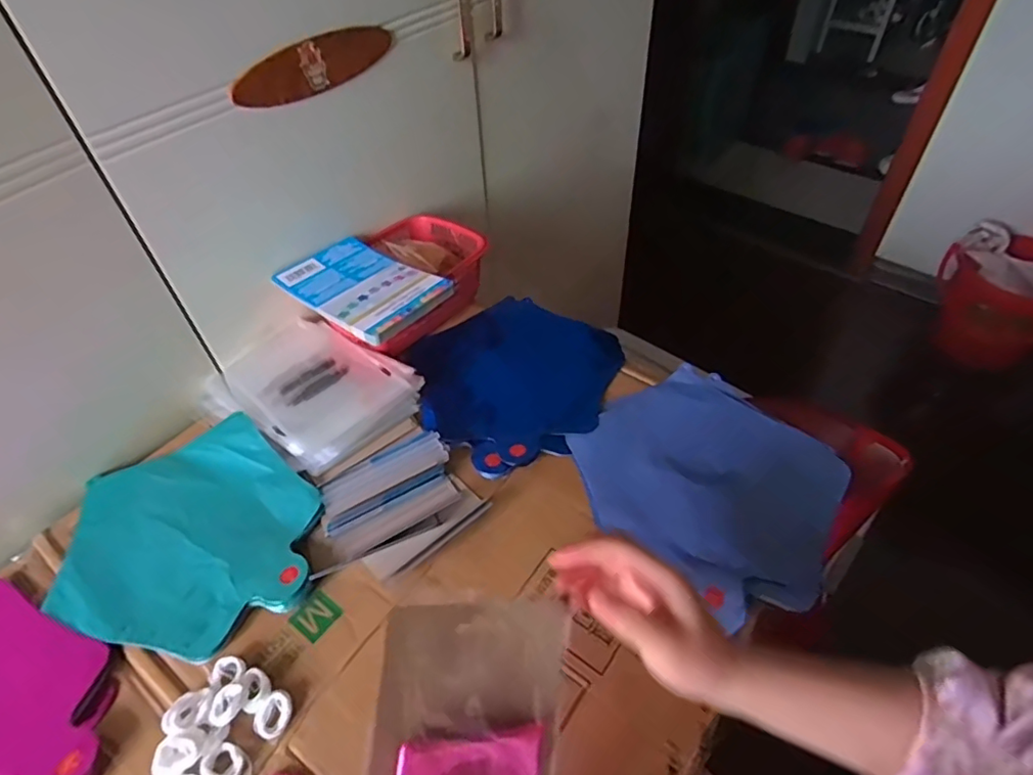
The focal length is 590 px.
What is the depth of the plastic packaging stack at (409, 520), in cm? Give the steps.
Edge pixels: (311, 577), (487, 501)
Physical span ≈ 17.4 cm
Apparent span = √((487 − 311)² + (577 − 501)²) = 192 px
Distance from the camera = focal length × physical span ÷ apparent span = 590 × 17.4 ÷ 192 = 53.5 cm
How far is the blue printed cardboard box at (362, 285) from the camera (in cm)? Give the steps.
Edge pixels: (272, 277), (454, 290)
Physical span ≈ 19.8 cm
Apparent span = √((454 − 272)² + (290 − 277)²) = 182 px
Distance from the camera = focal length × physical span ÷ apparent span = 590 × 19.8 ÷ 182 = 64.2 cm
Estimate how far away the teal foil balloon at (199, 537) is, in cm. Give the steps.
Edge pixels: (49, 588), (308, 588)
Physical span ≈ 23.3 cm
Apparent span = 308 − 49 = 259 px
Distance from the camera = focal length × physical span ÷ apparent span = 590 × 23.3 ÷ 259 = 53.1 cm
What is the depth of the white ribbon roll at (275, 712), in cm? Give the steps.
Edge pixels: (272, 691), (272, 741)
Physical span ≈ 3.6 cm
Apparent span = 741 − 691 = 50 px
Distance from the camera = focal length × physical span ÷ apparent span = 590 × 3.6 ÷ 50 = 42.5 cm
